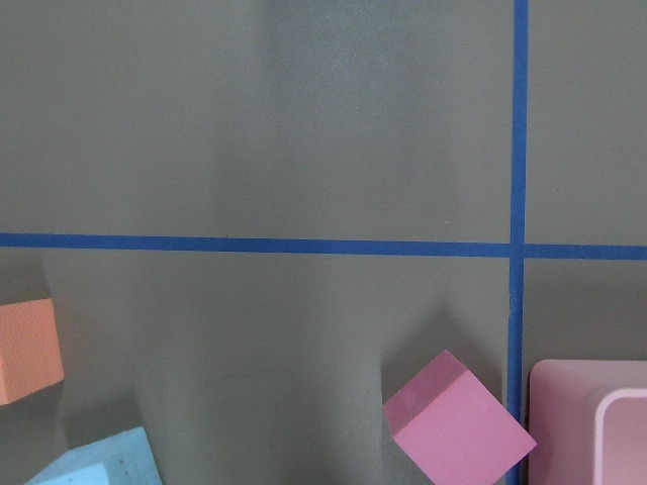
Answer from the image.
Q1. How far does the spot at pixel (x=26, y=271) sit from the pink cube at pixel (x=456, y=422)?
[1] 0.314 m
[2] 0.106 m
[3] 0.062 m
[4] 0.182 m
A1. 1

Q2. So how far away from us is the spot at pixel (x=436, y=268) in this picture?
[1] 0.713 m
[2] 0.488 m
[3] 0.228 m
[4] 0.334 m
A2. 4

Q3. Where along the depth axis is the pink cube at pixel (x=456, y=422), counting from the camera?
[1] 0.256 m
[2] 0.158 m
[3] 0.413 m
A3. 1

